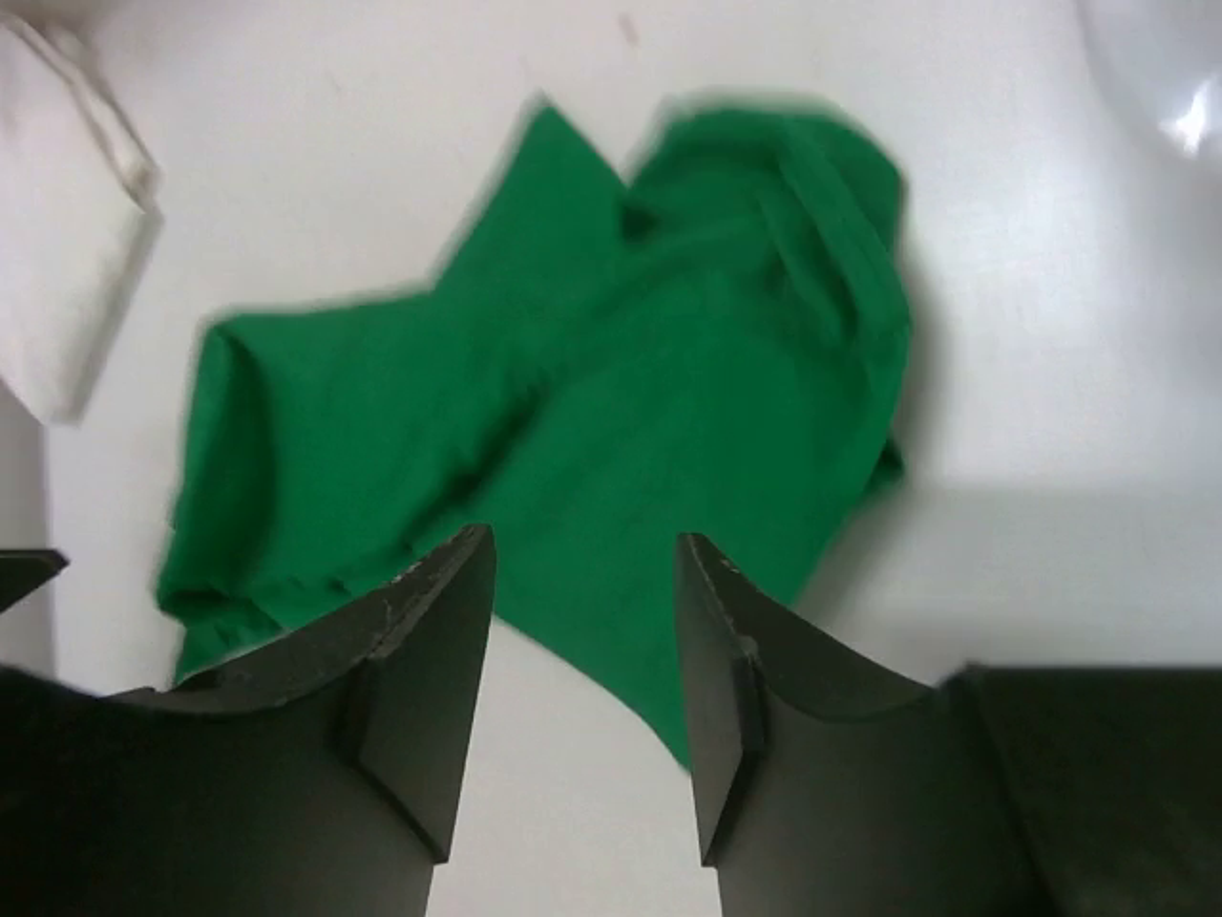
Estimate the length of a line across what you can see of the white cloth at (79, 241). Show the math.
Actual span ≈ 30.9 cm
Edge pixels: (79, 42), (79, 413)
Apparent span = 413 - 42 = 371 px
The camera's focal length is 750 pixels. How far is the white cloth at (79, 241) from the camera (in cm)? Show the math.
Depth = focal length · actual span / apparent span = 750 · 30.9 / 371 = 62.5 cm
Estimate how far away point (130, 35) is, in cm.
60.0
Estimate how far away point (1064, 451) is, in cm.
21.8
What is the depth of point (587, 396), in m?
0.312
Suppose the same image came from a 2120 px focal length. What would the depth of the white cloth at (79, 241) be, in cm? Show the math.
Depth = focal length · actual span / apparent span = 2120 · 30.9 / 371 = 176.6 cm
